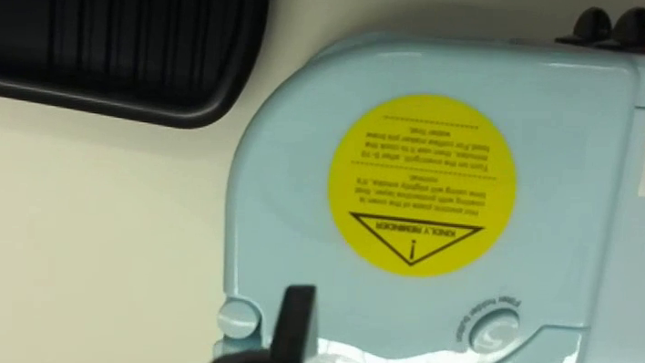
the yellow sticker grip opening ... 6.5 cm
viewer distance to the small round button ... 24.8 cm
